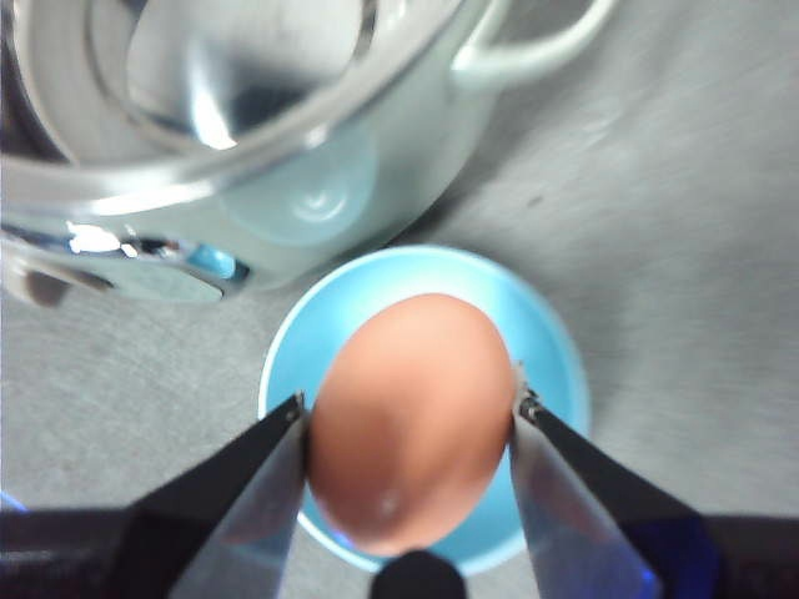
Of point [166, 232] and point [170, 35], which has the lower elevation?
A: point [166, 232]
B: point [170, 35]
B: point [170, 35]
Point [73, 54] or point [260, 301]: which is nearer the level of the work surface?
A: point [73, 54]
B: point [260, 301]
B: point [260, 301]
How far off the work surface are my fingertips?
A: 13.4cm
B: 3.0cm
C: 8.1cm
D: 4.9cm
A: 13.4cm
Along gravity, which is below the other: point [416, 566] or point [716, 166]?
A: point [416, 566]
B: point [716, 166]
B: point [716, 166]
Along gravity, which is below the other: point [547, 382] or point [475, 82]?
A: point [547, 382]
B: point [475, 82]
A: point [547, 382]
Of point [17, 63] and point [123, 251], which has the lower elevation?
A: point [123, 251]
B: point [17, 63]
B: point [17, 63]
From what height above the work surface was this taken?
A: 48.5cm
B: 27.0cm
B: 27.0cm
